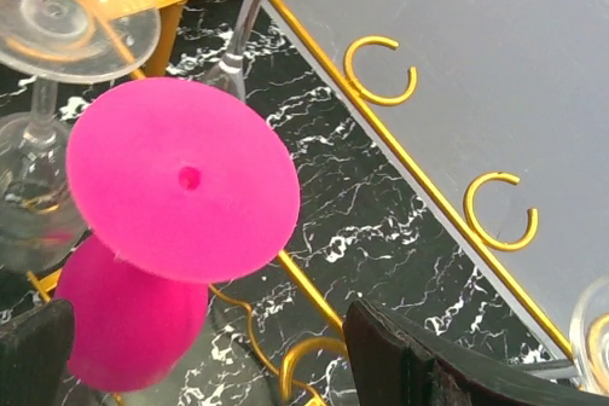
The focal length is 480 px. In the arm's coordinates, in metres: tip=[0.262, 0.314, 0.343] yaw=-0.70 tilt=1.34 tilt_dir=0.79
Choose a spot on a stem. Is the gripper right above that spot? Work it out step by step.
Stem: pixel (40, 131)
Going straight down, the gripper lands at: (151, 372)
Error right in the picture ≈ -0.066 m
Error up in the picture ≈ 0.094 m
Picture right, in the arm's axes = (cos(yaw), sin(yaw)) = (cos(-0.70), sin(-0.70)) = (0.765, -0.644)
Picture up, in the arm's axes = (-sin(yaw), cos(yaw)) = (0.644, 0.765)
Move = error right * picture right + error up * picture up = -0.066 * (0.765, -0.644) + 0.094 * (0.644, 0.765) = (0.010, 0.114) m
Goal = tip + move = (0.262, 0.314) + (0.010, 0.114) = (0.272, 0.428) m
Distance to move = sqrt(0.010^2 + 0.114^2) = 0.114 m
Lined up (within 0.02 m)? 0.114 >= 0.02, so no
